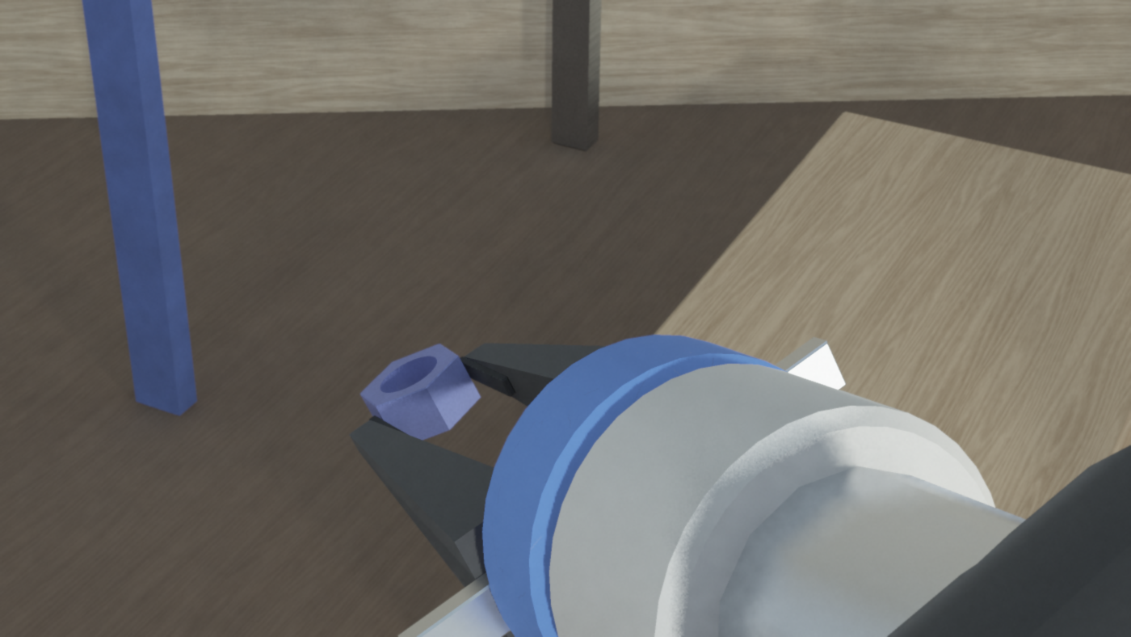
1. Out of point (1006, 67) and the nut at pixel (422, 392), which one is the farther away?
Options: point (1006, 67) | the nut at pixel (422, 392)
point (1006, 67)
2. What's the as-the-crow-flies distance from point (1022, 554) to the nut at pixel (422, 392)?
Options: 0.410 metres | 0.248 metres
0.248 metres
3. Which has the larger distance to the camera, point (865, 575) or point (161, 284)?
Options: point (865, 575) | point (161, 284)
point (161, 284)
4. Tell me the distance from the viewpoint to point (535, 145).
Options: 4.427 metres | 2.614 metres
2.614 metres
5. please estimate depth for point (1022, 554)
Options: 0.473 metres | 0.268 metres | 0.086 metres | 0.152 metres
0.268 metres
